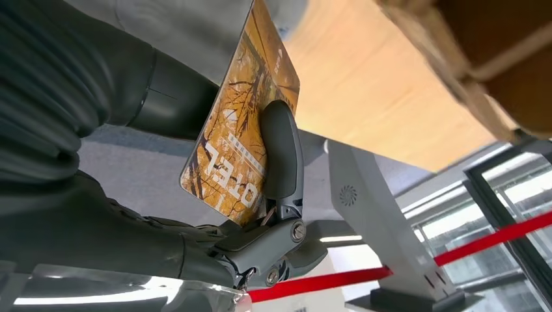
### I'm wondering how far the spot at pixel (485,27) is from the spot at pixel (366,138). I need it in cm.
28.5

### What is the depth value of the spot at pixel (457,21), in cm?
8.6

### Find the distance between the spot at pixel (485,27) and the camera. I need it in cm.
8.0

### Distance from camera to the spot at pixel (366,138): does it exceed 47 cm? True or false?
False

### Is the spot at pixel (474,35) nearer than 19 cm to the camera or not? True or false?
True

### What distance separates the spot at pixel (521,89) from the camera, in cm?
9.3

